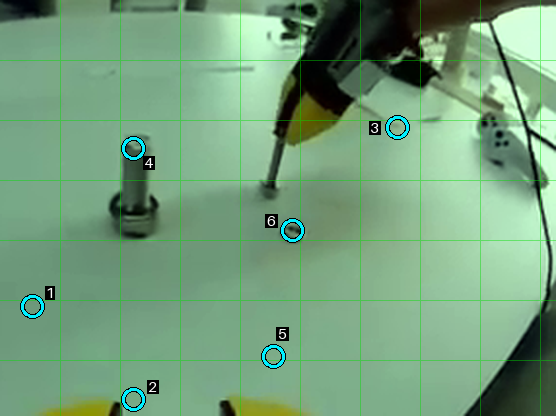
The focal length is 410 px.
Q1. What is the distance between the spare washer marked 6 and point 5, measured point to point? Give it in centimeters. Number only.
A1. 12.3

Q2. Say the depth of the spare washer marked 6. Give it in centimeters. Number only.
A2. 32.7

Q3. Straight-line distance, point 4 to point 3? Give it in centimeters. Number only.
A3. 47.6

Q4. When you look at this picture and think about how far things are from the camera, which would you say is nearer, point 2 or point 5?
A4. point 2

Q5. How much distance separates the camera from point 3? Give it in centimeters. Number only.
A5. 62.0

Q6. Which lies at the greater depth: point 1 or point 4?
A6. point 4

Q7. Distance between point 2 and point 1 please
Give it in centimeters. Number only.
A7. 8.5

